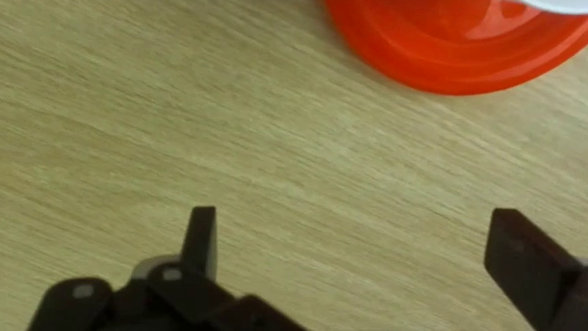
<question>Find the depth of the spot at 270,280.
A) 0.144 m
B) 0.273 m</question>
<answer>B</answer>
<question>Find the depth of the spot at 360,175.
A) 0.721 m
B) 0.252 m
C) 0.426 m</question>
<answer>B</answer>
<question>Find the depth of the spot at 358,69.
A) 0.147 m
B) 0.231 m</question>
<answer>B</answer>
<question>Find the depth of the spot at 136,208.
A) 0.153 m
B) 0.252 m
C) 0.092 m</question>
<answer>B</answer>
